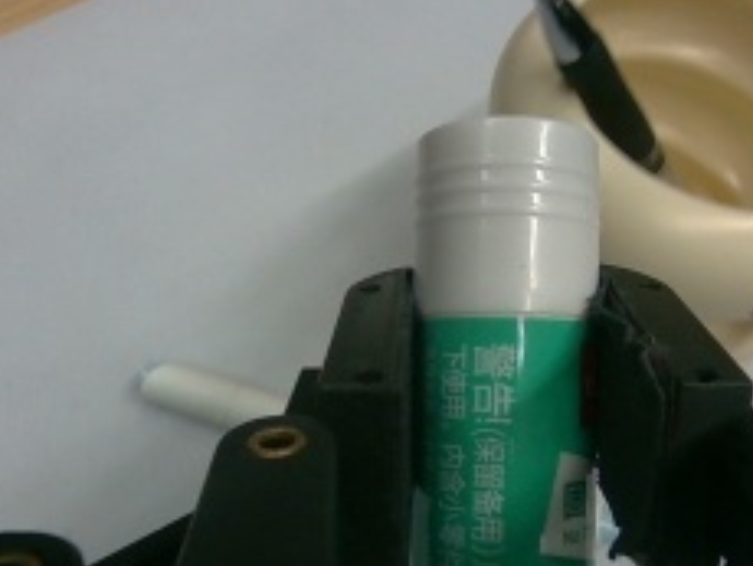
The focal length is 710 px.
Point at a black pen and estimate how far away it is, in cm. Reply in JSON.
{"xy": [581, 57], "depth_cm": 14.6}
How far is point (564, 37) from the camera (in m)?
0.143
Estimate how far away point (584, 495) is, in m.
0.087
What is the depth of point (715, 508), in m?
0.071
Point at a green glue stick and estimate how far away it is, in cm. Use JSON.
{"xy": [509, 165], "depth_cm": 8.0}
